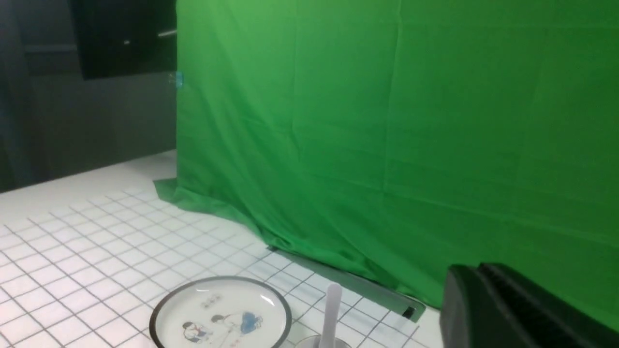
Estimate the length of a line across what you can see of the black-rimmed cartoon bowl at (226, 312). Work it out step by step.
Real size ≈ 18.5 cm
Edge pixels: (153, 312), (290, 312)
Apparent size = 290 - 153 = 137 px
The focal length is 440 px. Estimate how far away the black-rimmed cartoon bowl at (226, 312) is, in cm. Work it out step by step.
Depth = focal length · real size / apparent size = 440 · 18.5 / 137 = 59.4 cm
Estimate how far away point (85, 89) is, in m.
1.636
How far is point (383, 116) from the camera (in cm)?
68.5
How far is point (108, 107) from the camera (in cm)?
171.0
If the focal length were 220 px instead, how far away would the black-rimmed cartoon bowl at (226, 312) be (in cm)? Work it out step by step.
Depth = focal length · real size / apparent size = 220 · 18.5 / 137 = 29.7 cm
